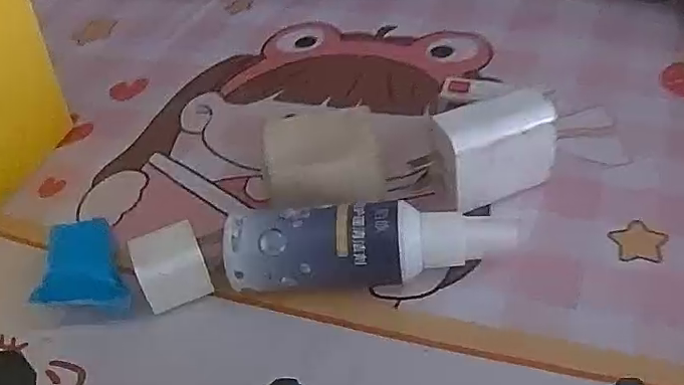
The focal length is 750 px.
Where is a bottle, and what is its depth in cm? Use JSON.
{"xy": [340, 246], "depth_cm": 28.2}
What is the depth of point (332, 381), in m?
0.270
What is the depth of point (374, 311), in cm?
29.4
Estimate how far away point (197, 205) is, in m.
0.344
